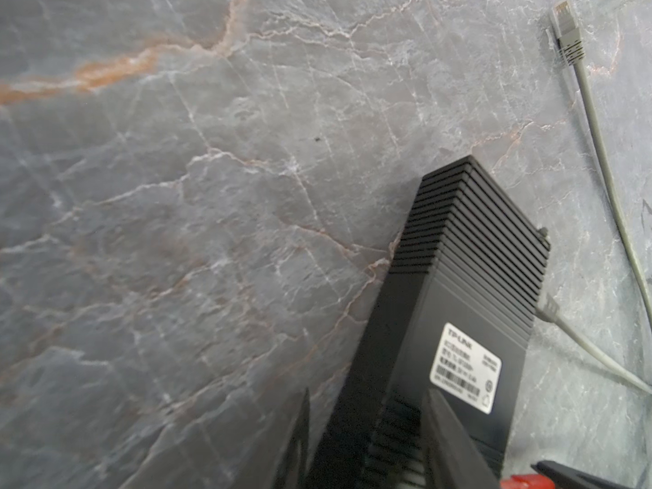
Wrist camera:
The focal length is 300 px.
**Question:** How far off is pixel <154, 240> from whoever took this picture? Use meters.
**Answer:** 0.092

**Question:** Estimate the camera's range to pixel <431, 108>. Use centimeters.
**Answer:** 14.5

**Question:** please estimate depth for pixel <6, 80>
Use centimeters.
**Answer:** 8.1

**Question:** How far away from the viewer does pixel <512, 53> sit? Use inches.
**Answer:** 7.2

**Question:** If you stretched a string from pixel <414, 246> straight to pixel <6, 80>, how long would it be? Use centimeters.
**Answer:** 12.2

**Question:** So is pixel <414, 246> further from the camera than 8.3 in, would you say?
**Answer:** No

